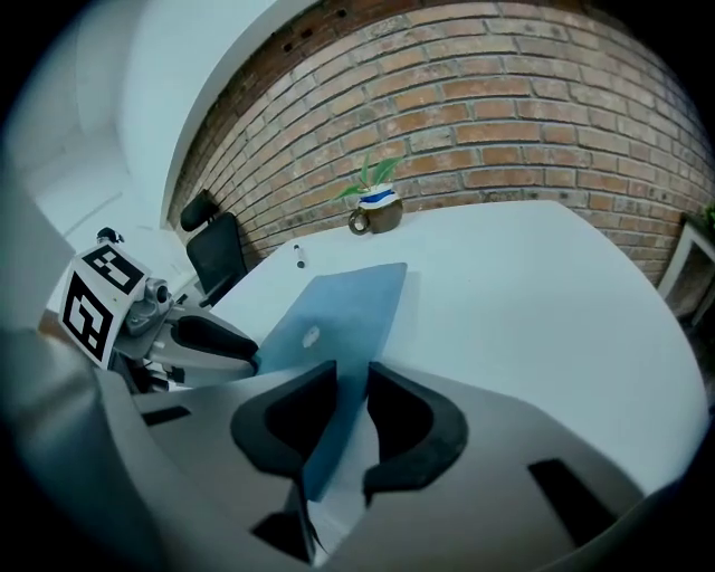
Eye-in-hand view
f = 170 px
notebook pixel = [334, 320]
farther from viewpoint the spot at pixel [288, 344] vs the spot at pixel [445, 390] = spot at pixel [288, 344]
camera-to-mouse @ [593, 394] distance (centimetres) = Not in the image.
